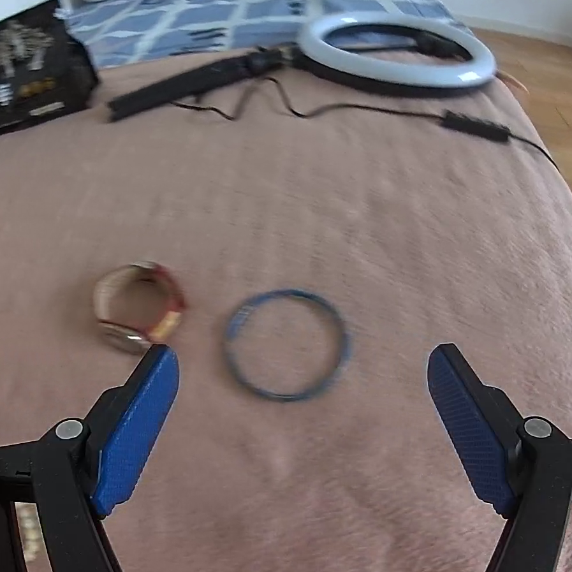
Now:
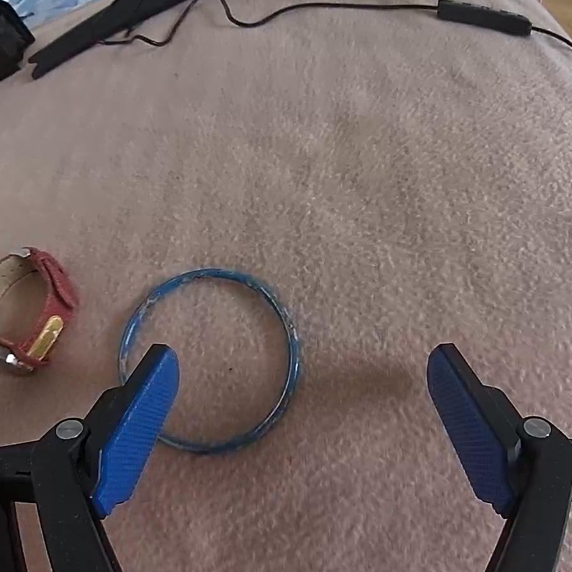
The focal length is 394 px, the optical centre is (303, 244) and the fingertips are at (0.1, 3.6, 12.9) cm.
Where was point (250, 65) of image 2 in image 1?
[306, 150]
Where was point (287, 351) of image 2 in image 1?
[342, 341]
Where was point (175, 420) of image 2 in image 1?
[266, 381]
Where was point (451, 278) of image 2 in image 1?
[440, 305]
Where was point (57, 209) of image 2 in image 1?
[159, 237]
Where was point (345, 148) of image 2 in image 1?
[375, 221]
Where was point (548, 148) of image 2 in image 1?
[507, 228]
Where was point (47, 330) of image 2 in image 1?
[169, 321]
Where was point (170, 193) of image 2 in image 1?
[255, 238]
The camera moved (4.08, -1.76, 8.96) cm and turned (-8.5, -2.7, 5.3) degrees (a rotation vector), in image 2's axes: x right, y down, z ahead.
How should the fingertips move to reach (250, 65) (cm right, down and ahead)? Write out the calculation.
Same point in image 1: (306, 150)
Lens distortion: too large to triangulate
Depth by eye ≈ 22.2 cm
Right of the camera ≈ -3.3 cm
Down from the camera ≈ -11.0 cm
From the fingertips = (right, down, depth) − fingertips = (-3.3, -11.0, 22.2) − (0.1, 3.6, 12.9) = (-3.4, -14.6, 9.3) cm
Would the fingertips close on that exact spot? no
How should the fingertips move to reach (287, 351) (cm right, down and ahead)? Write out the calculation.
Same point in image 1: (342, 341)
Lens distortion: small
Without the rotation = (342, 341) rotated by (8.5, 2.7, -5.3) degrees = (366, 276)
Disparity in x = 366 − 287 = 79 px
Pixels from centre = 366 − 303 = 63 px
Depth = (focal length × move right − pixels from centre × move ahead) ÷ disparity = (394 × 4.08 − 63 × 8.96) ÷ 79 = (1607.52 − 564.48) ÷ 79 = 1043.04 ÷ 79 = 13.2 cm
Right of the camera = (x − centre x) × depth ÷ focal length = (287 − 303) × 13.2 ÷ 394 = -0.5 cm
Down from the camera = (y − centre y) × depth ÷ focal length = (351 − 244) × 13.2 ÷ 394 = 3.6 cm
From the fingertips = (right, down, depth) − fingertips = (-0.5, 3.6, 13.2) − (0.1, 3.6, 12.9) = (-0.6, 0.0, 0.3) cm
Would the fingertips close on that exact spot? yes
